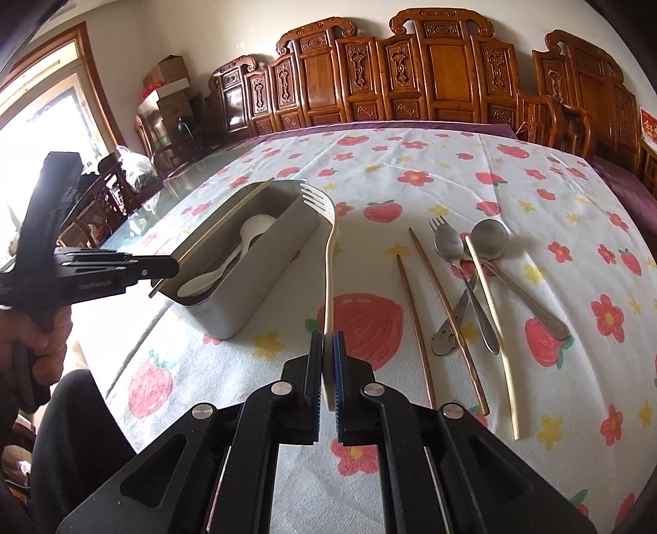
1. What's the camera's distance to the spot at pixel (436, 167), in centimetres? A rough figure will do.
Maybe 37 cm.
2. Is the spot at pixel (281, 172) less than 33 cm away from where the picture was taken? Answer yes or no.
no
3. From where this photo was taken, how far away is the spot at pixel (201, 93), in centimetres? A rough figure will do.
The camera is 147 cm from the spot at pixel (201, 93).
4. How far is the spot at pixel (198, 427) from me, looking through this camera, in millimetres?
Roughly 58 mm.
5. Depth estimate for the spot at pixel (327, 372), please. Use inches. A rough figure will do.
It's roughly 4 in from the lens.
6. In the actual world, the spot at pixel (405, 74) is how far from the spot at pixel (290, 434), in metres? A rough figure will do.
The distance is about 1.39 m.
